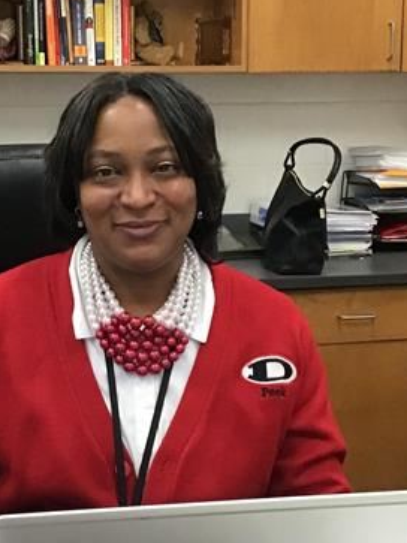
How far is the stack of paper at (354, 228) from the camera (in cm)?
305.1
